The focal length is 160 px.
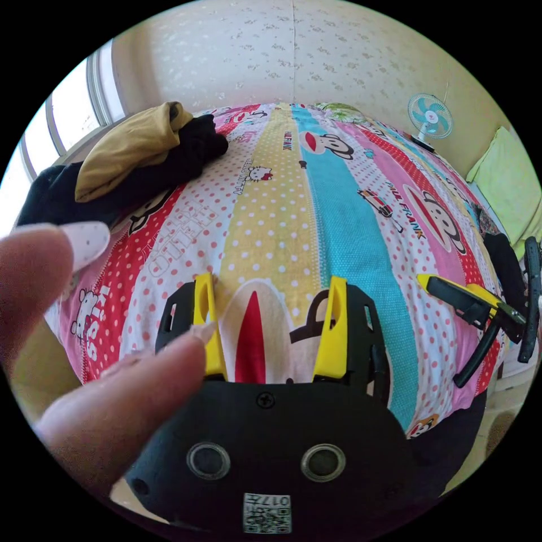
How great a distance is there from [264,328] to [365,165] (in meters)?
0.45

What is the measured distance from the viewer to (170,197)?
9.17 inches

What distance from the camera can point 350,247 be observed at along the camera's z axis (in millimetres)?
182

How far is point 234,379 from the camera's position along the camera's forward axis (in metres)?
0.12

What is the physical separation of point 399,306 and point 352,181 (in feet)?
0.83

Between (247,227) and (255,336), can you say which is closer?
(255,336)

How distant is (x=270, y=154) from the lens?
0.983ft

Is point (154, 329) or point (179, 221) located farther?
point (179, 221)

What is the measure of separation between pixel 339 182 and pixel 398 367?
302 mm

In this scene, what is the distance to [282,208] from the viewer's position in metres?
0.21

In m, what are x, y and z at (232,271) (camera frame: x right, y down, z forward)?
(-0.044, -0.004, 0.163)

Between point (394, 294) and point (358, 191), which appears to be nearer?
point (394, 294)

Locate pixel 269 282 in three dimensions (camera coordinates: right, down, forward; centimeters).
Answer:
(-0.5, 0.6, 15.8)

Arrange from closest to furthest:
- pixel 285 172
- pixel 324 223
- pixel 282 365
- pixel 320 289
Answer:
pixel 282 365, pixel 320 289, pixel 324 223, pixel 285 172

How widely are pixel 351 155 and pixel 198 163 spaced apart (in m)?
0.39

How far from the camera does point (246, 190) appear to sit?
0.752 feet

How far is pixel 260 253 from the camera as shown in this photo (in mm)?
174

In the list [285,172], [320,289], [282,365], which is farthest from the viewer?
[285,172]

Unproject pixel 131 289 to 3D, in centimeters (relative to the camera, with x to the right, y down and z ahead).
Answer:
(-17.5, 1.7, 14.7)

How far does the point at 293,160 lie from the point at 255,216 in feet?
0.67

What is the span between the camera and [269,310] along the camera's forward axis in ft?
0.47

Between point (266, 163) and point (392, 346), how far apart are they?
14.27 inches

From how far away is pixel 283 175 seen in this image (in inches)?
9.96
